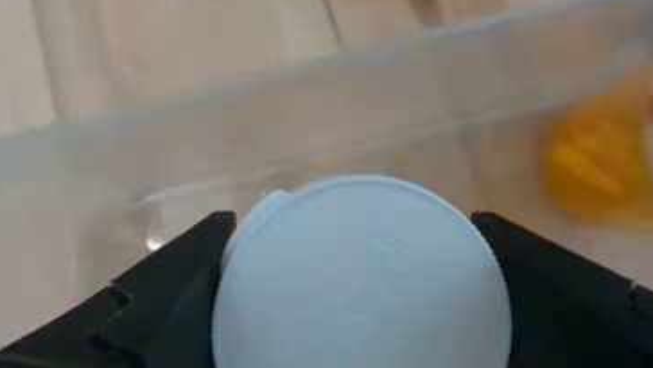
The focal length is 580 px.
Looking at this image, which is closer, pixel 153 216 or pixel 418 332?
pixel 418 332

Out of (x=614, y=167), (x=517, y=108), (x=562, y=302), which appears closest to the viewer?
(x=562, y=302)

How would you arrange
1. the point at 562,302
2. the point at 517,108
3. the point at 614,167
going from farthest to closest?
the point at 517,108 → the point at 614,167 → the point at 562,302

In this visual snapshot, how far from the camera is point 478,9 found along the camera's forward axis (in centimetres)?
16.7

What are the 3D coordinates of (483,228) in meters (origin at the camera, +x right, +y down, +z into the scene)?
(0.026, 0.007, 0.099)

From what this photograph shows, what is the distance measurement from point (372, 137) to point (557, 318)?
9.5 cm

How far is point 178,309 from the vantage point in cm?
7.1

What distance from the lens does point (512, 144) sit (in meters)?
0.166

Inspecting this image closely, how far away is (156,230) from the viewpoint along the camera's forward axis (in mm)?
167

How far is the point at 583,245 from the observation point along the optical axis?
0.165m

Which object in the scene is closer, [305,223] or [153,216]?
[305,223]

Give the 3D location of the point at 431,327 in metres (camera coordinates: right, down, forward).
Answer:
(0.015, 0.021, 0.087)

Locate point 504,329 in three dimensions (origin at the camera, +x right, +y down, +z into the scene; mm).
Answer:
(26, 21, 88)

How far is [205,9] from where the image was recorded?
0.551ft

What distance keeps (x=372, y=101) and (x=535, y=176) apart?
0.166 feet

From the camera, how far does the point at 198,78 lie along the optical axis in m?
0.168

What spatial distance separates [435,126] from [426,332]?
0.090 metres

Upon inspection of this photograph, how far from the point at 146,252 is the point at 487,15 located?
12.0 centimetres

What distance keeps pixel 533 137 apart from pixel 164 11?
114mm

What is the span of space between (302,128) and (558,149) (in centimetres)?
7.1

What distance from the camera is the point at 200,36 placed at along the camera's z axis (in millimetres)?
168

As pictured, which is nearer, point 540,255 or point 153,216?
point 540,255

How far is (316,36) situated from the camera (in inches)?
6.59
